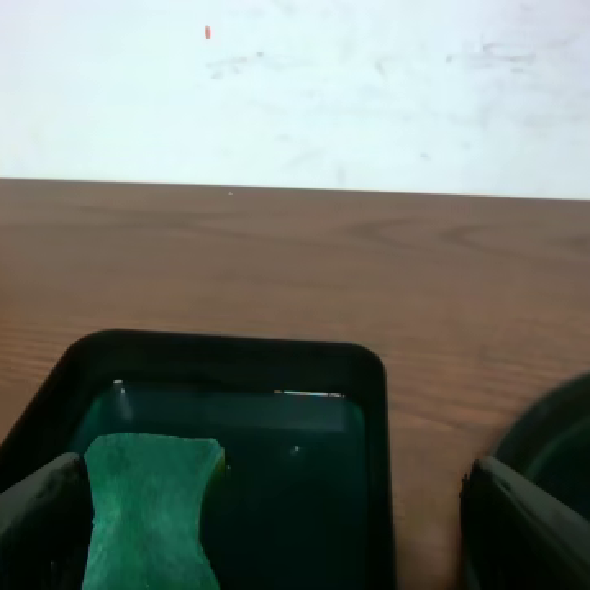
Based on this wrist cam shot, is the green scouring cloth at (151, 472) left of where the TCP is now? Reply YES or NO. YES
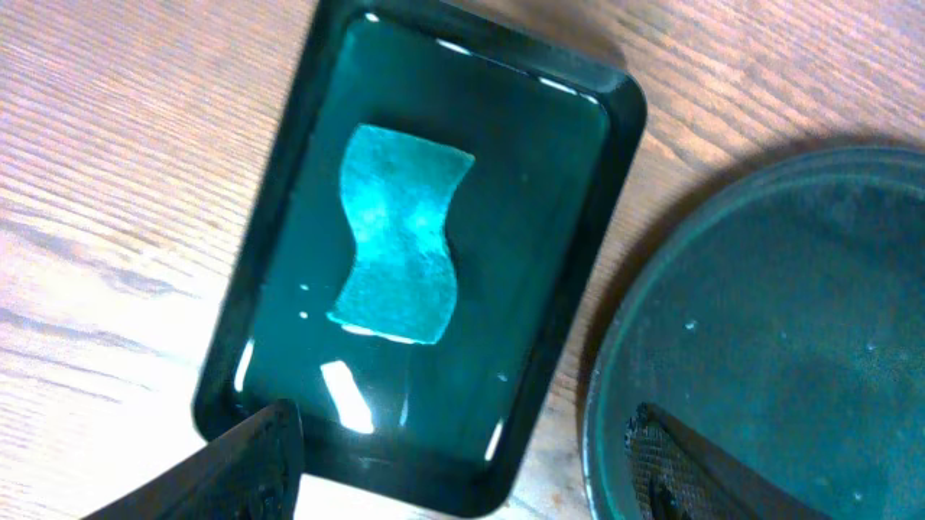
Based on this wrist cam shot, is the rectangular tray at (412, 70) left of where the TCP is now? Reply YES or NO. YES
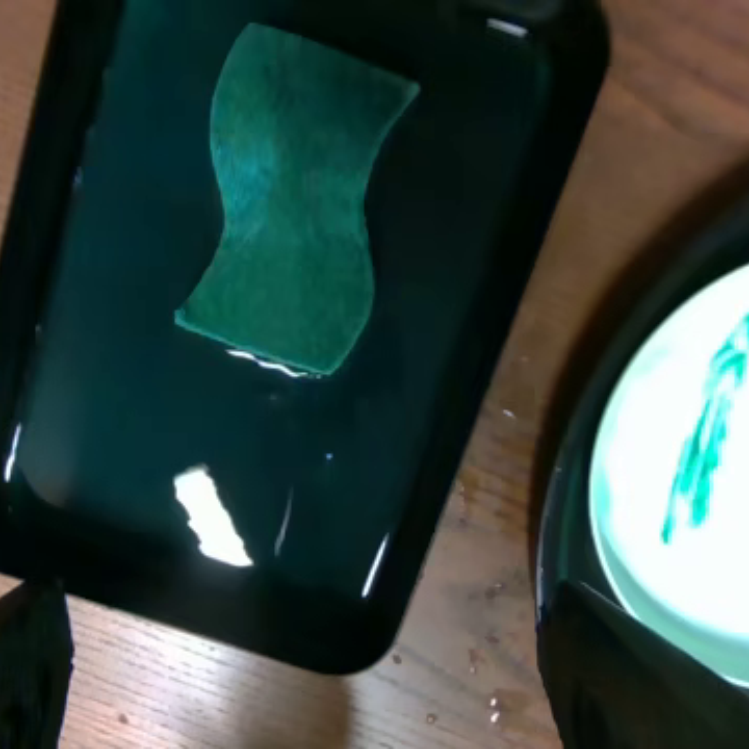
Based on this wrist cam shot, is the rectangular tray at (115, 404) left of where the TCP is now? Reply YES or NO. YES
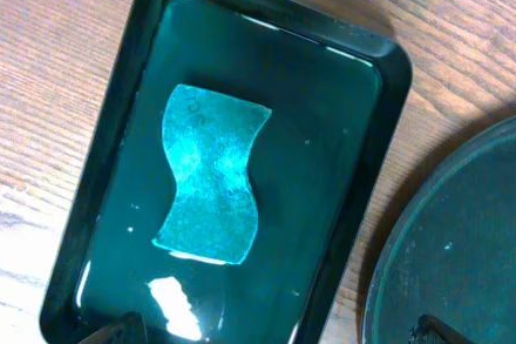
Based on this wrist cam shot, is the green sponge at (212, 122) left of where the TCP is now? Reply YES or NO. YES
